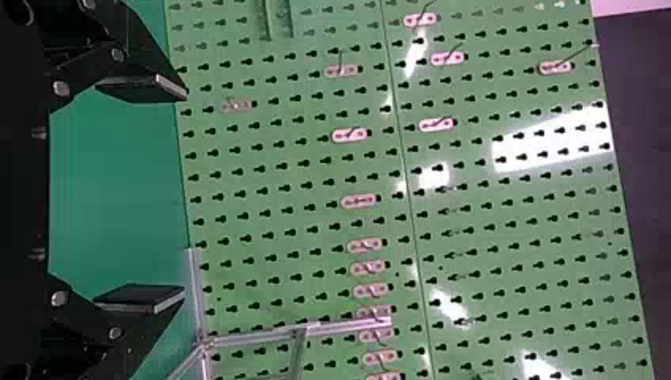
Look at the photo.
The distance from the camera to the point at [485, 281] comes out to 769 millimetres.
The 3D distance between the point at [220, 353] and the point at [379, 296] comes to 370 millimetres.
From where the picture was taken, the point at [220, 353] is about 747 millimetres away.
A straight line from the point at [59, 190] to the point at [353, 282] would be 553 millimetres long.
